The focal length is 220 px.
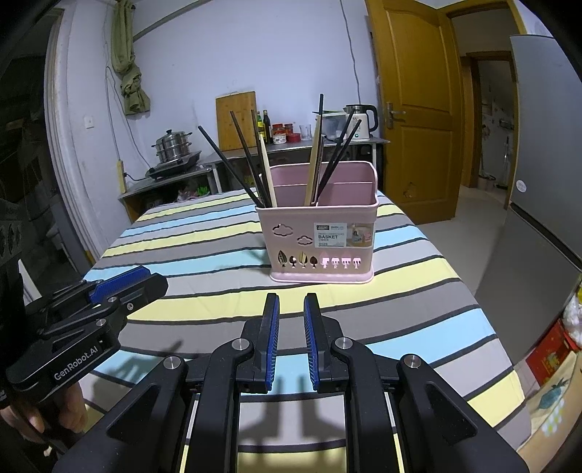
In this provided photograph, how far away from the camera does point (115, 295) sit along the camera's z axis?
0.365ft

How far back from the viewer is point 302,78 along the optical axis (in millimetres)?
1350

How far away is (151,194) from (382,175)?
66.83 inches

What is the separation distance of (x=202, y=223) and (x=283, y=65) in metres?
1.516

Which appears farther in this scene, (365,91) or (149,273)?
(365,91)

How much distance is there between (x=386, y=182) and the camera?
145.7 cm

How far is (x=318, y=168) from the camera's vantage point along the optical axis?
0.233 meters

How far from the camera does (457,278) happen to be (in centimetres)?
24.9

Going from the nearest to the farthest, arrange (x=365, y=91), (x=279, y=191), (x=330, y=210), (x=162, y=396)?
(x=162, y=396), (x=330, y=210), (x=279, y=191), (x=365, y=91)

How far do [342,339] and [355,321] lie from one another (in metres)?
0.171

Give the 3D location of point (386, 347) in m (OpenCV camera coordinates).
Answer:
(0.100, 0.107, 0.199)

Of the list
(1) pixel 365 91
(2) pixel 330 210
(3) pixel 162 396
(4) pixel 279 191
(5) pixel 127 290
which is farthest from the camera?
(1) pixel 365 91

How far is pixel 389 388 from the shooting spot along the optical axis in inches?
2.49

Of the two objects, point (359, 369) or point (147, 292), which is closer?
point (359, 369)

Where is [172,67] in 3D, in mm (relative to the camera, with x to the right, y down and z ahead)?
(-929, -1400, 1176)

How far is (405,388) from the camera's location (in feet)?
0.181

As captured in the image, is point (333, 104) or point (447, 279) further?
point (333, 104)

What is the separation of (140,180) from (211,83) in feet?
3.048

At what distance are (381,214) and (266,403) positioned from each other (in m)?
0.395

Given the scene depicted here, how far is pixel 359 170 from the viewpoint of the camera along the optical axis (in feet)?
0.969

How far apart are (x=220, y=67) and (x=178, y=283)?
5.612ft

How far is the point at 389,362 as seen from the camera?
69 millimetres

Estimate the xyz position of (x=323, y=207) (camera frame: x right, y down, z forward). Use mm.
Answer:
(38, -40, 242)
